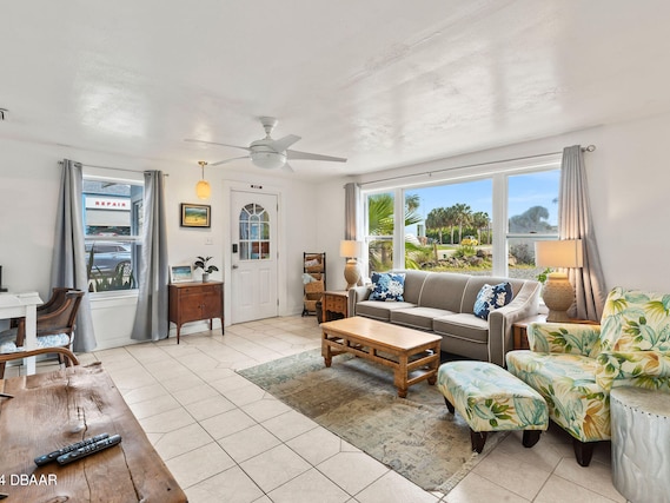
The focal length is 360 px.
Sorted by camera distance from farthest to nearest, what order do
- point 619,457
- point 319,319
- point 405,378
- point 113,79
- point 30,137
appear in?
point 319,319
point 30,137
point 405,378
point 113,79
point 619,457

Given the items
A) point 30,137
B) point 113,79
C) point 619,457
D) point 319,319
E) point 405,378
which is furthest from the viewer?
point 319,319

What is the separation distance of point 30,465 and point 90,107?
2748 mm

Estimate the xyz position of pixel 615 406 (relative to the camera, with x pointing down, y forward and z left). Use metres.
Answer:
(0.82, 1.87, -1.49)

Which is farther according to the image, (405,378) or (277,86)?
(405,378)

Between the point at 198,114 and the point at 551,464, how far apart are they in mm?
3510

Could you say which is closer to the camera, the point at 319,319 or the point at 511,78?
the point at 511,78

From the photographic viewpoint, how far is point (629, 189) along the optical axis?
3204 millimetres

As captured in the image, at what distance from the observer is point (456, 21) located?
1728 mm

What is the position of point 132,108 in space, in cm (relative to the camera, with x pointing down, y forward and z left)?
(-113, 286, 161)

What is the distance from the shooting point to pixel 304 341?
15.0ft

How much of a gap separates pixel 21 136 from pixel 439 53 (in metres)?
4.08

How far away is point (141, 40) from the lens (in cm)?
188

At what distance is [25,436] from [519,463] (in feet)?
7.69

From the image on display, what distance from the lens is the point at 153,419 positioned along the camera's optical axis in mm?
2610

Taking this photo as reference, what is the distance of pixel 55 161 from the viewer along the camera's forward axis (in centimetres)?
401

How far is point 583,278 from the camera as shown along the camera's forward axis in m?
3.37

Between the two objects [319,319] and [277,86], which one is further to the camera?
[319,319]

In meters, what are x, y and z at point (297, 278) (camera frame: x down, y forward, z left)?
(0.48, 6.27, 0.66)

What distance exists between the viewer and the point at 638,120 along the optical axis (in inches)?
123

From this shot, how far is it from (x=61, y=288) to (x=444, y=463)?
408 centimetres

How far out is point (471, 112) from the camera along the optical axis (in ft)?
9.71

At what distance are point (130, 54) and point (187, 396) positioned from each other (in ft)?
8.23
